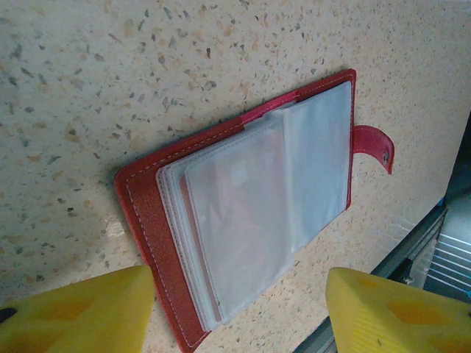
gripper advance to level with the holder seen at x=243, y=198: 4.3 centimeters.
fingertip line-up move for the holder seen at x=243, y=198: 0.1 centimeters to the right, 0.5 centimeters up.
